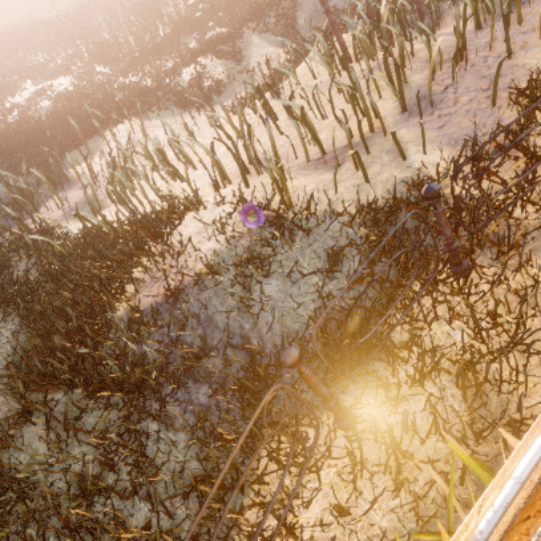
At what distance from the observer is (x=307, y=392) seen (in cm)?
467

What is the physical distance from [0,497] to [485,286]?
18.8 feet

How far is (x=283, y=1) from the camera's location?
672 inches

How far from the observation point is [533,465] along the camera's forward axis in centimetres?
94

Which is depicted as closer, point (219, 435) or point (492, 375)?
point (492, 375)

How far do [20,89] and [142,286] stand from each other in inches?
1070

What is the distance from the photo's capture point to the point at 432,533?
214 cm

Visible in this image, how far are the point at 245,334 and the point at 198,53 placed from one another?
50.8 ft

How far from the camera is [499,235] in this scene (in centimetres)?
432

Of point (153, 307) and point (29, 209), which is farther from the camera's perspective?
point (29, 209)

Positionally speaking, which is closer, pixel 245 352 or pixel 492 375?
pixel 492 375

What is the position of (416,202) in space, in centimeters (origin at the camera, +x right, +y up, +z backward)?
(193, 88, -547)

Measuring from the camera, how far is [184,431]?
15.5 feet

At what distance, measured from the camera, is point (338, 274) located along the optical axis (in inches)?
217

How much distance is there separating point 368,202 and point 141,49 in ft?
68.8

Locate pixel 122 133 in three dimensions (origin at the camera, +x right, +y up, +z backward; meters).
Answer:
(-4.89, 4.58, -15.08)

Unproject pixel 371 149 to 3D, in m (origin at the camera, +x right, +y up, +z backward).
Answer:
(1.60, 1.88, -6.61)

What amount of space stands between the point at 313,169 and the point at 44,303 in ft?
17.7

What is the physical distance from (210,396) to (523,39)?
25.4 feet

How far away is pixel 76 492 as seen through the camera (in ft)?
15.6

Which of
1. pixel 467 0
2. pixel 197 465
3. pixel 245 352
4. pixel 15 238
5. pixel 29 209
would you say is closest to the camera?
pixel 197 465

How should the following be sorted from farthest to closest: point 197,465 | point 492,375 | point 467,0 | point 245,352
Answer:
point 467,0, point 245,352, point 197,465, point 492,375

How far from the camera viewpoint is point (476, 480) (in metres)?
3.17
